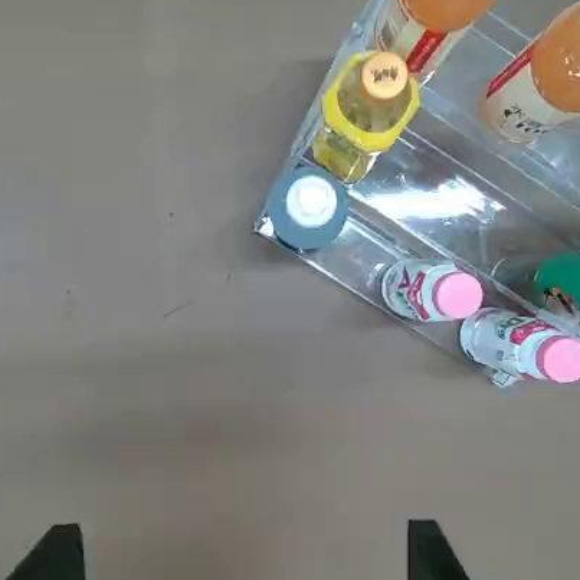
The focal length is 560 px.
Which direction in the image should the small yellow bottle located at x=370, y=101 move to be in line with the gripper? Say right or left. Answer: left
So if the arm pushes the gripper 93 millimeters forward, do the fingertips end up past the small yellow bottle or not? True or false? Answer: False.
